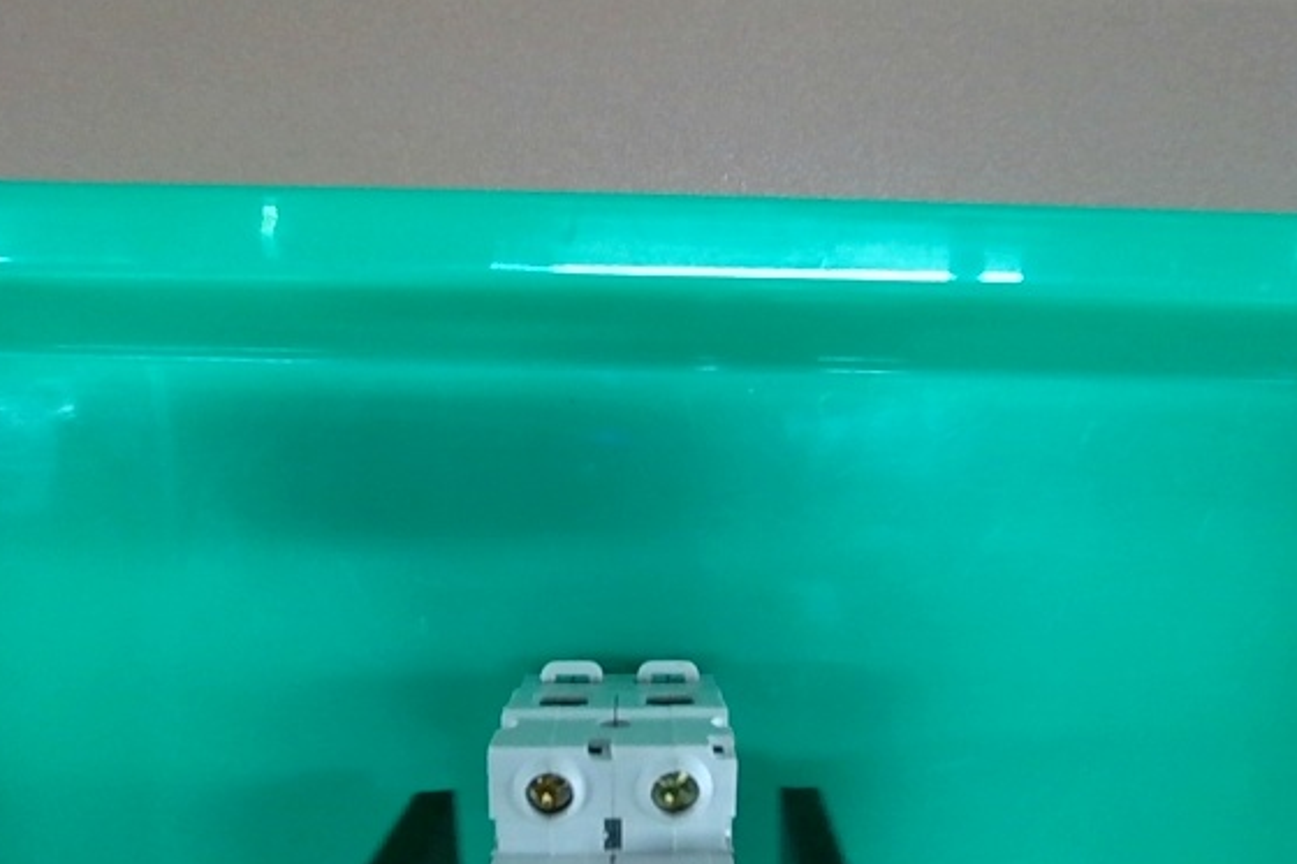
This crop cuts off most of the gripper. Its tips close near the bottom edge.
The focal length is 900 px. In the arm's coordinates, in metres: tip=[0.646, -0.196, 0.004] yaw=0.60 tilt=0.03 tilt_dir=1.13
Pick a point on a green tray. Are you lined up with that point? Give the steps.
Green tray: pixel (670, 269)
Where the gripper would land: (615, 830)
Error right in the picture: about 0.011 m
Error up in the picture: about 0.098 m
Picture right, in the arm's axes = (cos(yaw), sin(yaw)) = (cos(0.60), sin(0.60)) = (0.825, 0.565)
Picture up, in the arm's axes = (-sin(yaw), cos(yaw)) = (-0.565, 0.825)
Move = error right * picture right + error up * picture up = 0.011 * (0.825, 0.565) + 0.098 * (-0.565, 0.825) = (-0.046, 0.087) m
Target = tip + move = (0.646, -0.196) + (-0.046, 0.087) = (0.600, -0.109) m
Distance to move = sqrt((-0.046)^2 + 0.087^2) = 0.098 m
Lined up (within 0.02 m)? 0.098 >= 0.02, so no
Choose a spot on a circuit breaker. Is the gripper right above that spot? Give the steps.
Circuit breaker: pixel (617, 791)
Where the gripper would land: (615, 830)
Error right in the picture: about 0.002 m
Error up in the picture: about 0.021 m
Picture right, in the arm's axes = (cos(yaw), sin(yaw)) = (cos(0.60), sin(0.60)) = (0.825, 0.565)
Picture up, in the arm's axes = (-sin(yaw), cos(yaw)) = (-0.565, 0.825)
Move = error right * picture right + error up * picture up = 0.002 * (0.825, 0.565) + 0.021 * (-0.565, 0.825) = (-0.010, 0.018) m
Target = tip + move = (0.646, -0.196) + (-0.010, 0.018) = (0.636, -0.178) m
Distance to move = sqrt((-0.010)^2 + 0.018^2) = 0.021 m
Lined up (within 0.02 m)? 0.021 >= 0.02, so no
